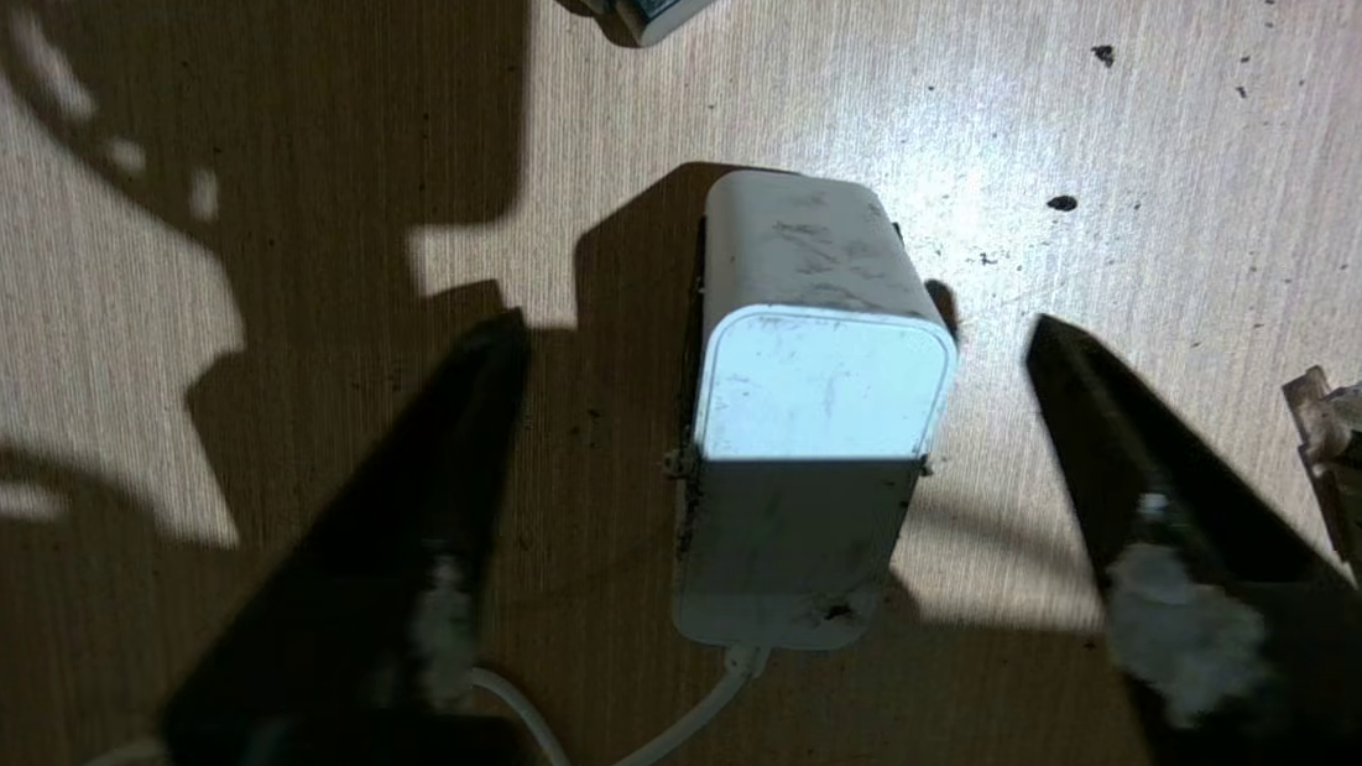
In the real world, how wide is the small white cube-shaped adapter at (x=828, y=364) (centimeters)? 2.9 centimeters.
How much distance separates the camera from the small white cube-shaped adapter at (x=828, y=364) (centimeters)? 9.0 centimeters.
